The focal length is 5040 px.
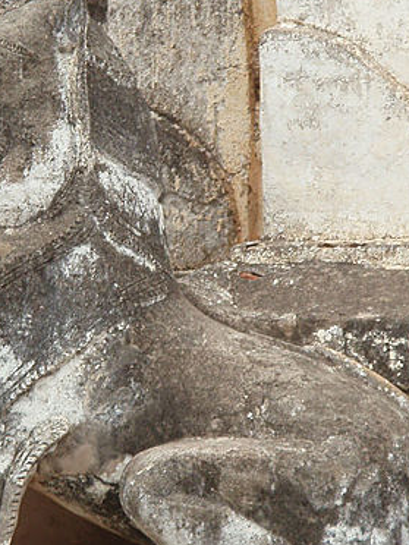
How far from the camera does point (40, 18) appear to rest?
28.0ft

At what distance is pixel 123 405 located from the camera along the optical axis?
27.1 feet

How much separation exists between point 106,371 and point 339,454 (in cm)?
43

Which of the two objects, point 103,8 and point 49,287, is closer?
point 49,287

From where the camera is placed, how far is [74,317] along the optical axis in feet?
27.1

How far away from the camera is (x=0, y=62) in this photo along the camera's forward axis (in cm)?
844

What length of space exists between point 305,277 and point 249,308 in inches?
6.3

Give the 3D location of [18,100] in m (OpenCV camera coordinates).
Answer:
(-0.31, -0.29, 8.41)

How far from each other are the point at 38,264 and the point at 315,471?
59 cm

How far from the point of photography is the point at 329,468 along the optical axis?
8.08 m

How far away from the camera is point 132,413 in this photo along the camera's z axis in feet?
27.1

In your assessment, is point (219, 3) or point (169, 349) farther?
point (219, 3)

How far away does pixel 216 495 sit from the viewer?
802 cm

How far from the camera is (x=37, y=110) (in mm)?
8410

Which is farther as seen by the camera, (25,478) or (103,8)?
(103,8)

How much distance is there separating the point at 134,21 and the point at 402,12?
1202 millimetres

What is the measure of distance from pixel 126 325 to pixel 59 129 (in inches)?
13.8

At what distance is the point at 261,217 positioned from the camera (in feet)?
33.2

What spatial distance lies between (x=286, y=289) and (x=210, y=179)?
1.42m

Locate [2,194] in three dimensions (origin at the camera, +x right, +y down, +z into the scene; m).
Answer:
(-0.34, -0.13, 8.35)

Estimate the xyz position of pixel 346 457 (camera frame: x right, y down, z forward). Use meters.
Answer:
(0.23, 0.30, 8.10)
